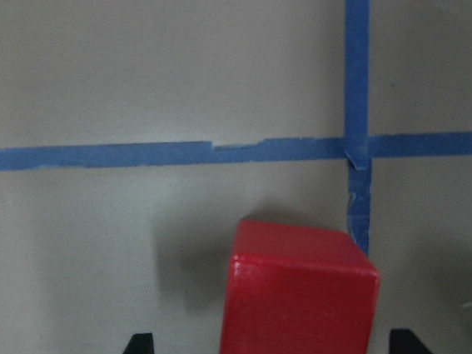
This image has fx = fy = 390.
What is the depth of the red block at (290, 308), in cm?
12.6
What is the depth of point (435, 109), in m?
0.156
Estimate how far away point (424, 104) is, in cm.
15.6
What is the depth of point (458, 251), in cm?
16.7
